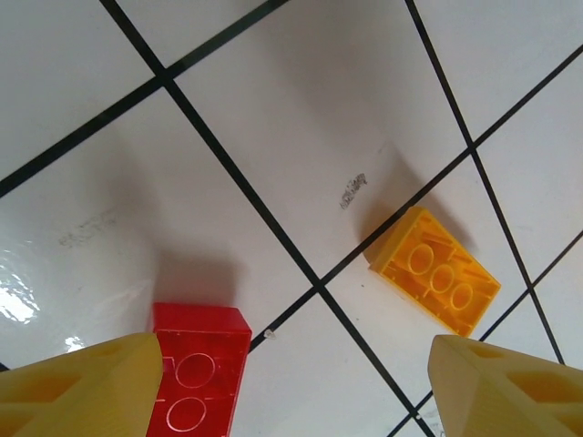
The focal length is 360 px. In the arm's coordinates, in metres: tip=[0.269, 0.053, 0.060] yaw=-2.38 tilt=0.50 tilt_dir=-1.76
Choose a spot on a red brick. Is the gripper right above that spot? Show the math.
Red brick: pixel (201, 369)
Spot straight below the gripper: (239, 286)
Offset right in the picture ≈ -0.019 m
Offset up in the picture ≈ -0.019 m
Picture right, in the arm's axes = (cos(yaw), sin(yaw)) = (cos(-2.38), sin(-2.38)) = (-0.724, -0.690)
Picture up, in the arm's axes = (-sin(yaw), cos(yaw)) = (0.690, -0.724)
Move = offset right × picture right + offset up × picture up = -0.019 × (-0.724, -0.690) + (-0.019) × (0.690, -0.724) = (0.001, 0.027) m
Target = tip + move = (0.269, 0.053) + (0.001, 0.027) = (0.270, 0.080) m
Distance to move = √(0.001² + 0.027²) = 0.027 m
Lined up (within 0.02 m)? 0.027 ≥ 0.02, so no
